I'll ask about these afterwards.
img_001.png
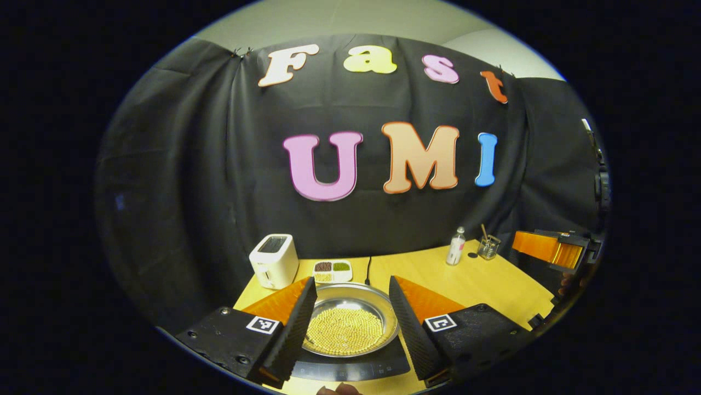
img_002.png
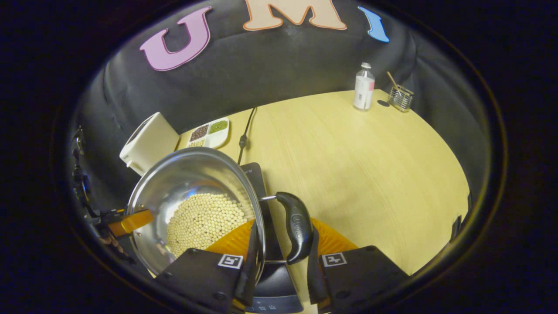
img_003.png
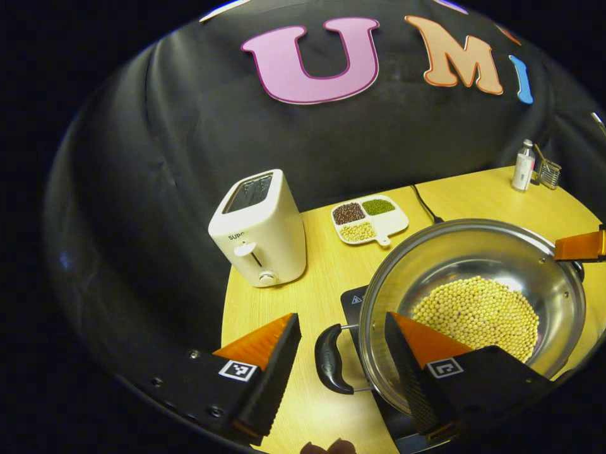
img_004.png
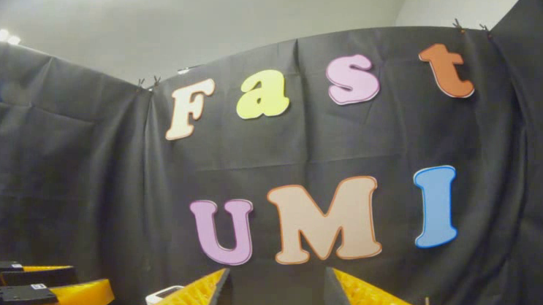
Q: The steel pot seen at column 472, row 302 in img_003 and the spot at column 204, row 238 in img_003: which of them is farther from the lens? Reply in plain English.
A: Of the steel pot seen at column 472, row 302 in img_003 and the spot at column 204, row 238 in img_003, the camera is farther from the spot at column 204, row 238 in img_003.
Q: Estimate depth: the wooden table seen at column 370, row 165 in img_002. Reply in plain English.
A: The distance from the camera to the wooden table seen at column 370, row 165 in img_002 comes out to 26.8 centimeters.
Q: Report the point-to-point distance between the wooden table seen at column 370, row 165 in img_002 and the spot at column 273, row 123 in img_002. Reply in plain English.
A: Measured in 3D, the distance from the wooden table seen at column 370, row 165 in img_002 to the spot at column 273, row 123 in img_002 is 30.0 centimeters.
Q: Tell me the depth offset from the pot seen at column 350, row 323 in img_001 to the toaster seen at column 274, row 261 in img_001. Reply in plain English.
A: The toaster seen at column 274, row 261 in img_001 is more remote from the camera than the pot seen at column 350, row 323 in img_001 by 14.6 centimeters.
